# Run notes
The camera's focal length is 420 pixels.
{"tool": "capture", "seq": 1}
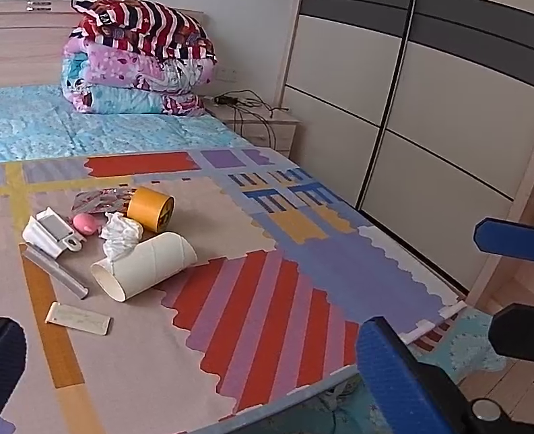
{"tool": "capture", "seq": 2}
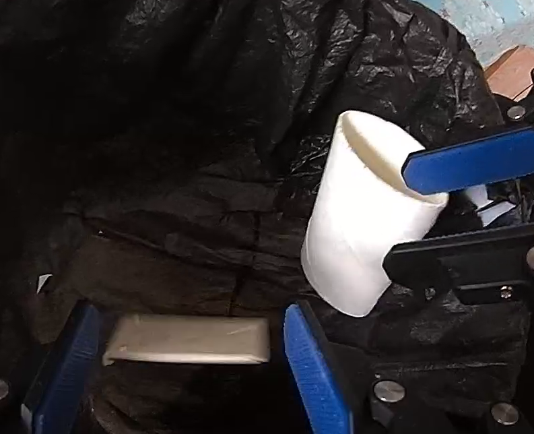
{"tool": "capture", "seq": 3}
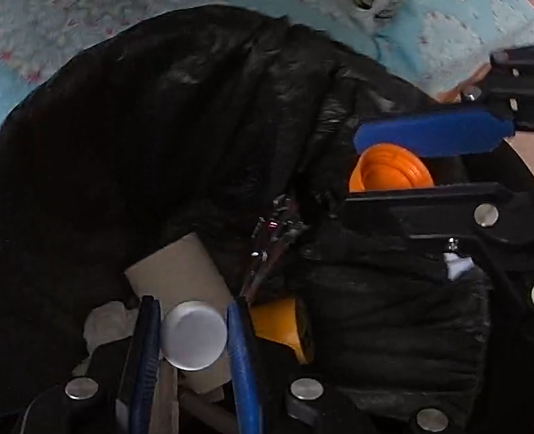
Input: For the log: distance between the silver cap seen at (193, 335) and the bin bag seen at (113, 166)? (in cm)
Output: 9.7
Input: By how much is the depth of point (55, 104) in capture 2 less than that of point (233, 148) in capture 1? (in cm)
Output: 63.1
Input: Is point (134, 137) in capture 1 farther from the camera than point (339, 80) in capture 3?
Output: yep
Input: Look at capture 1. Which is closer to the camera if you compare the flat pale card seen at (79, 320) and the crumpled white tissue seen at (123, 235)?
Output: flat pale card
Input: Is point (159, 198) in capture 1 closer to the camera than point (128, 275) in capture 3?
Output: nope
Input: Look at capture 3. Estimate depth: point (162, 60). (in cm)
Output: 15.3
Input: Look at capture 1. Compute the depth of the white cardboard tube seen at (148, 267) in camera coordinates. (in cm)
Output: 39.0
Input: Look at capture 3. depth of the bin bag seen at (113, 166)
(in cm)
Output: 17.6
